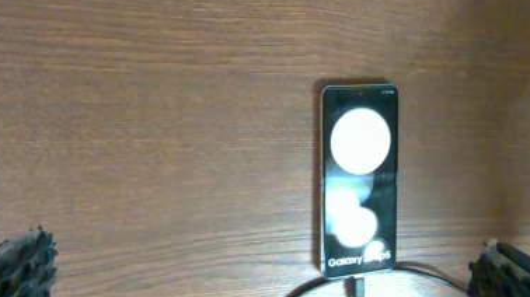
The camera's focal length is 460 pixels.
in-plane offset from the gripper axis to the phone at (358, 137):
right: 7.2 cm, down: 12.3 cm
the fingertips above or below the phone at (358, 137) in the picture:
below
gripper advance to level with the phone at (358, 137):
26.1 cm
